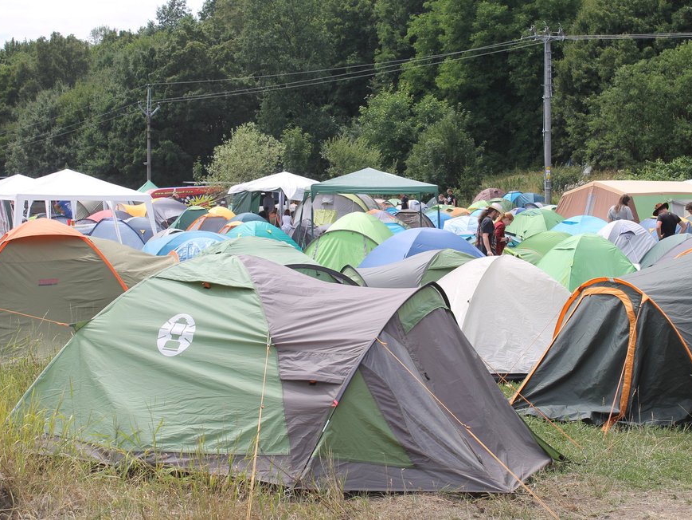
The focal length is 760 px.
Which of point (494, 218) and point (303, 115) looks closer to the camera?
point (494, 218)

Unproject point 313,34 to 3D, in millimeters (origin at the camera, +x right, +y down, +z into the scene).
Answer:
(-2288, -15778, 53054)

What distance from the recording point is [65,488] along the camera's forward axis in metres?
4.41

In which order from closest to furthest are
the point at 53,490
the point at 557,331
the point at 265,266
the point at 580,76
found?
the point at 53,490 < the point at 265,266 < the point at 557,331 < the point at 580,76

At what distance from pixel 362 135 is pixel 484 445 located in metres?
39.4

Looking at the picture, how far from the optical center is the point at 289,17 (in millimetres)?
53038

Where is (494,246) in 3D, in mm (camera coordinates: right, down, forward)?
(2619, -245, 13274)

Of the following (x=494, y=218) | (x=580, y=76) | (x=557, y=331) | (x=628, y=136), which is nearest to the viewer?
(x=557, y=331)

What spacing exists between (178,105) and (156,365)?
159 ft

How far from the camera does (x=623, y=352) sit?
6346 millimetres

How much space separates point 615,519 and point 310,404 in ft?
6.40

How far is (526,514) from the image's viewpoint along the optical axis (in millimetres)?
4444

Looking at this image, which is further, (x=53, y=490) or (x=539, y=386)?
(x=539, y=386)

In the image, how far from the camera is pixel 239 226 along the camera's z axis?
52.2 feet

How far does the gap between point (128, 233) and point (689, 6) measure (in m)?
30.5

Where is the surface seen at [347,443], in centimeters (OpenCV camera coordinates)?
(1, 113, 464)

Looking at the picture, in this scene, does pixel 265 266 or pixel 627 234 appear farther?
pixel 627 234

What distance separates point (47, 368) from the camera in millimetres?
5371

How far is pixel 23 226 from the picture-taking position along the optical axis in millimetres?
8204

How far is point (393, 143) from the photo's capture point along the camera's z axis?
138 ft

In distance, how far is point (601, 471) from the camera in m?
5.25

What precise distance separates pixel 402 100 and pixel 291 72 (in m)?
12.5

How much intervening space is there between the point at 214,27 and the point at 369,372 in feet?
186
